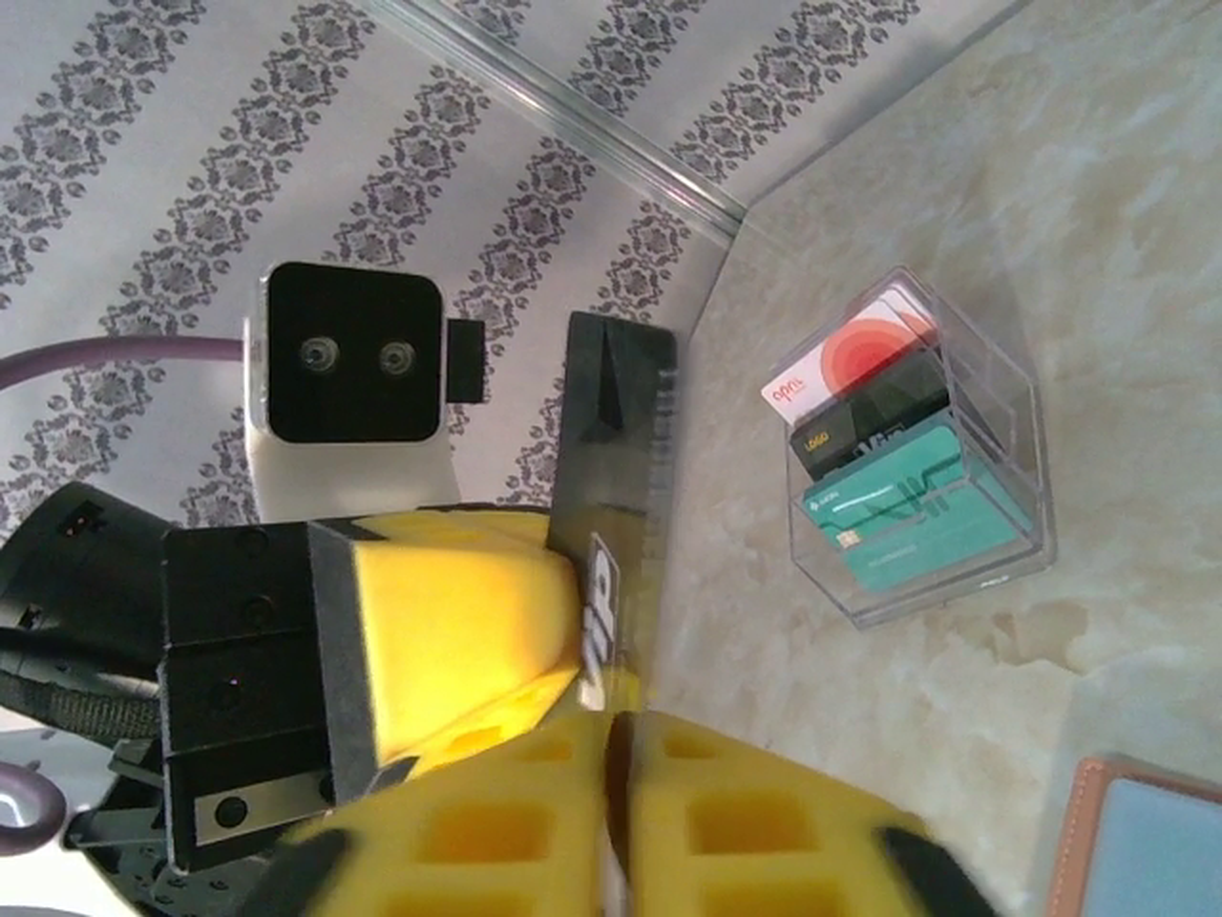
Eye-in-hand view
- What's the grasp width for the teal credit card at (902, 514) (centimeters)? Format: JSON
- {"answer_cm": 5.9}
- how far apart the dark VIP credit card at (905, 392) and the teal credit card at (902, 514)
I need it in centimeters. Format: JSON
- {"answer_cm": 5.3}
